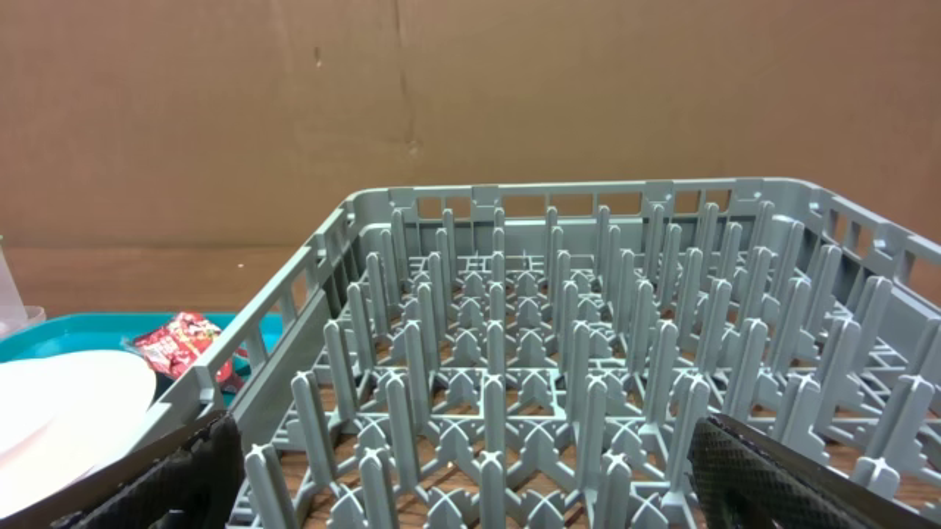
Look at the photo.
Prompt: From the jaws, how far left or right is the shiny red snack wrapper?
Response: 25.6 centimetres left

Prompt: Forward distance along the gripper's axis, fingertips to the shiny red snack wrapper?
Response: 26.7 centimetres

